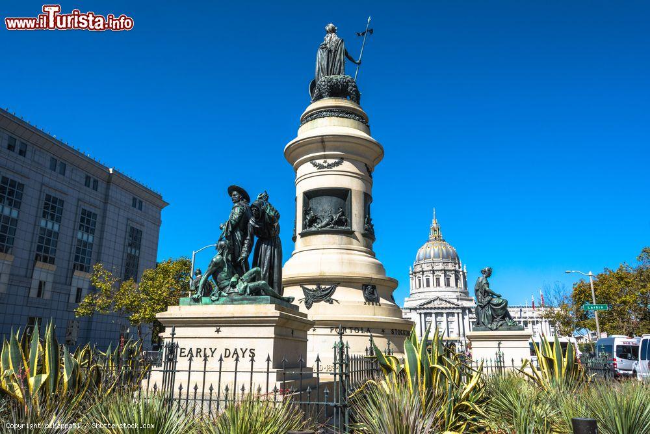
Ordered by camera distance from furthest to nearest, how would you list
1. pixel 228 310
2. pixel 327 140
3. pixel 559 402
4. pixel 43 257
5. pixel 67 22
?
pixel 43 257 → pixel 327 140 → pixel 67 22 → pixel 228 310 → pixel 559 402

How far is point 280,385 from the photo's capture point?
730 cm

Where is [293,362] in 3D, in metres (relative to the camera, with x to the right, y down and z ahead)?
(-0.61, 2.81, 9.16)

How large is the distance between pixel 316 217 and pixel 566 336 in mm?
38531

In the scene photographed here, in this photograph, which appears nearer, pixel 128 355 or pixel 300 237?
pixel 128 355

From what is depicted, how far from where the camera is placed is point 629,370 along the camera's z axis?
25469 millimetres

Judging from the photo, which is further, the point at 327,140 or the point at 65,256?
the point at 65,256

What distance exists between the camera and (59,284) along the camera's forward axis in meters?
45.6

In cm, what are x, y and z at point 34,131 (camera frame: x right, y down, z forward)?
(-2671, -788, 4338)

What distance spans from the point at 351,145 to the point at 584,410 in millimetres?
12918

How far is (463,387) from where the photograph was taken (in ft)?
23.6

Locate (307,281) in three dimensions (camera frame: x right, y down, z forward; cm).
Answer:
(-57, 215, 1576)

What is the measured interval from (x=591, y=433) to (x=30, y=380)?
7.04m

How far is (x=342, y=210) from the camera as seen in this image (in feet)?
56.2

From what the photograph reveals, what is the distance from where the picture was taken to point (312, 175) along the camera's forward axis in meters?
17.7

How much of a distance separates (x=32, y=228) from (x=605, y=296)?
49628 millimetres

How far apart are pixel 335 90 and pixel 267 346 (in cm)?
1343

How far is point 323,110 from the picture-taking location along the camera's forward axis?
18609 millimetres

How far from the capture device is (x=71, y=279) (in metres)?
47.2

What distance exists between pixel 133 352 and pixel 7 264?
1489 inches

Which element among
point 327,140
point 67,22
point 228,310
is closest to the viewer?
point 228,310

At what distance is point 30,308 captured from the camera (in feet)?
140
